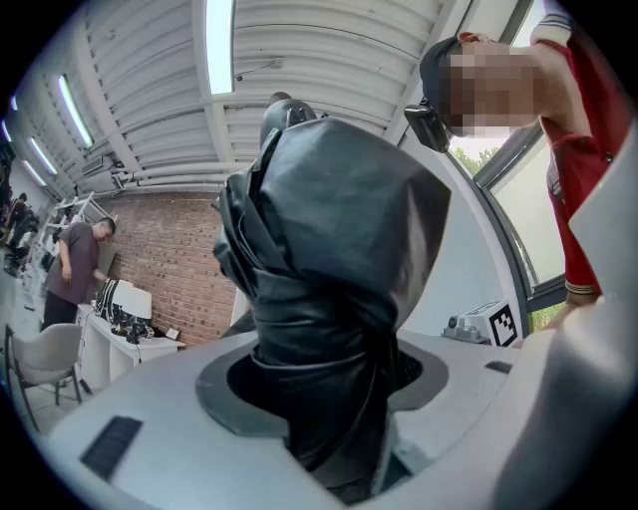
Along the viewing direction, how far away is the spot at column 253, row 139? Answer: 150.7 centimeters.
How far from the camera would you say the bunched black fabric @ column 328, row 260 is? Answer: 6.6 centimeters.
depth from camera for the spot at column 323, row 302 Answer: 6.8 centimeters.
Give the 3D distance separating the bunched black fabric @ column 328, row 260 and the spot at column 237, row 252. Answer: 4.6 centimeters.
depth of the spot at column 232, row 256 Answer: 7.1 centimeters.
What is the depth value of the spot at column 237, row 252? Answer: 7.1 centimeters.
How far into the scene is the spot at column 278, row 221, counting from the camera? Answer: 6.8 centimeters.
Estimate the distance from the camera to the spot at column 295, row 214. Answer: 6.6 centimeters.
